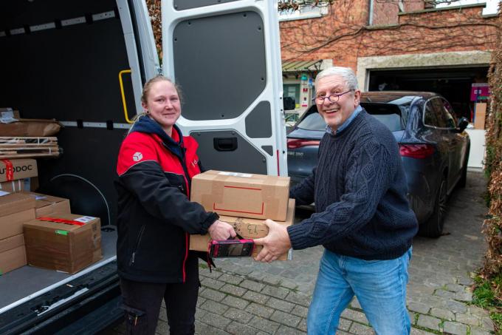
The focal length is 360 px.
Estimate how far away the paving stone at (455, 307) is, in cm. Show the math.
Opposite edges: (446, 304), (467, 309)
Actual span ≈ 18.3 cm
Span in pixels = √((467 - 446)² + (309 - 304)²) = 22 px
Distance from the camera = focal length · actual span / span in pixels = 360 · 18.3 / 22 = 299.5 cm
